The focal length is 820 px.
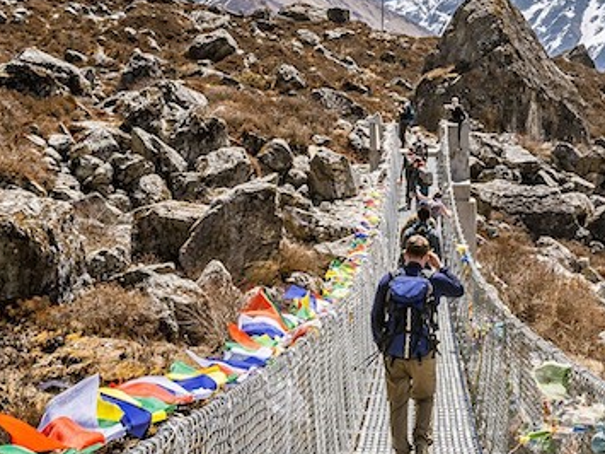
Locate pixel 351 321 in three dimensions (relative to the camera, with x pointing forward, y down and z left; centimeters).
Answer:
(814, 95, -51)

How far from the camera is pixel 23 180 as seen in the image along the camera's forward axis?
47.7 ft

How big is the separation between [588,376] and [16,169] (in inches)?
485

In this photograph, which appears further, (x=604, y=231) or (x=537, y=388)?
(x=604, y=231)

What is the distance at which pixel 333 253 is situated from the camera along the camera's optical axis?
14531 millimetres

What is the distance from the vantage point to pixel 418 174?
18572mm

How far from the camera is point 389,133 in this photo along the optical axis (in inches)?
945

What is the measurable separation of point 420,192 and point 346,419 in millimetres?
11833

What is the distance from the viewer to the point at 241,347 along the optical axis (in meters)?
5.52

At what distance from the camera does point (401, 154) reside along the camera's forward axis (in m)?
23.2

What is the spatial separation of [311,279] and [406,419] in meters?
5.53

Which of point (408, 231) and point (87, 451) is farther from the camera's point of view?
point (408, 231)

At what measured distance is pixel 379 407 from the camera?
897 centimetres

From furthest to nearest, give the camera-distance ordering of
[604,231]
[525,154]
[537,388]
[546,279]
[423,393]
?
[525,154] → [604,231] → [546,279] → [423,393] → [537,388]

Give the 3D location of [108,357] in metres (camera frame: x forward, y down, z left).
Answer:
(8.92, 1.38, 2.02)

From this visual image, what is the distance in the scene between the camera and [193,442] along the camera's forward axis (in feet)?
11.2

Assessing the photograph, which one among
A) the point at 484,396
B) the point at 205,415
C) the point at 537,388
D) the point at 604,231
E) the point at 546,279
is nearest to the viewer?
the point at 205,415

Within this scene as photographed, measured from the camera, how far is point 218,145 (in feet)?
61.2

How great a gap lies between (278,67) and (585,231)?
15.1 metres

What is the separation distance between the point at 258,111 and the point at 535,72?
15.7 meters

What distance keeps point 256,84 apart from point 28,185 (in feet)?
51.0

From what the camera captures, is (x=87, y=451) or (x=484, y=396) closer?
(x=87, y=451)

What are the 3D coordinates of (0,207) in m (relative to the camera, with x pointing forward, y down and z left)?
(10.12, -0.23, 3.50)
